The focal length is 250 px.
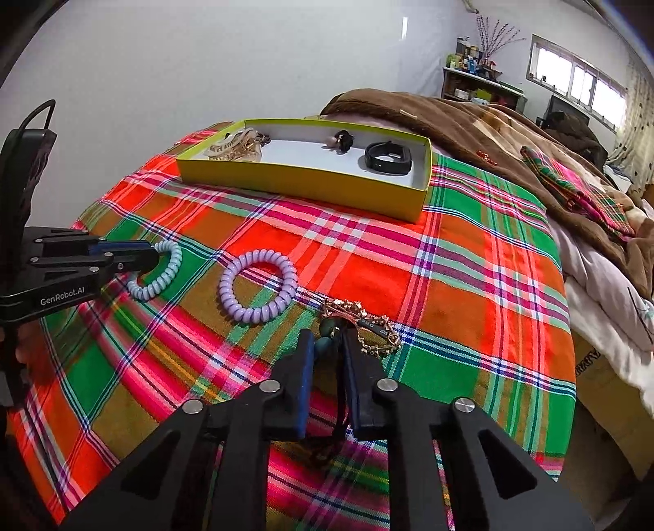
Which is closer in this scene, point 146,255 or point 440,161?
point 146,255

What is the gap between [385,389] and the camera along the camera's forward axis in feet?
0.240

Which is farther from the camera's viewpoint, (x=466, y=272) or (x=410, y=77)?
(x=410, y=77)

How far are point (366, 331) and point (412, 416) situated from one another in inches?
3.01

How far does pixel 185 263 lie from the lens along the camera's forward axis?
0.171 metres

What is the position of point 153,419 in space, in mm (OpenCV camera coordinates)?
(-94, 80, 97)

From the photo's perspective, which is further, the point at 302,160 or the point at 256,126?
the point at 256,126

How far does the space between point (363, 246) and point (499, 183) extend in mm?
246

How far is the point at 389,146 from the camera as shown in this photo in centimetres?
28.0

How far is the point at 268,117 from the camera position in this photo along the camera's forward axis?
0.958 meters

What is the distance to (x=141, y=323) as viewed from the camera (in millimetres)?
137

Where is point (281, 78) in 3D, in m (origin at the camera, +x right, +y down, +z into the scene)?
(-0.195, -0.872, 0.857)

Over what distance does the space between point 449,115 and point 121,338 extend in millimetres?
713

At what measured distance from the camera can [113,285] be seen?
0.522 ft

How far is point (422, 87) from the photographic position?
1.437 metres

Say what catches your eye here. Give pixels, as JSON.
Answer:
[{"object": "lilac spiral hair tie", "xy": [256, 286]}, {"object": "cardboard box", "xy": [605, 391]}]

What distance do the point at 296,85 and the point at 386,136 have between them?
97.8cm

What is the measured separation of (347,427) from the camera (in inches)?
4.08
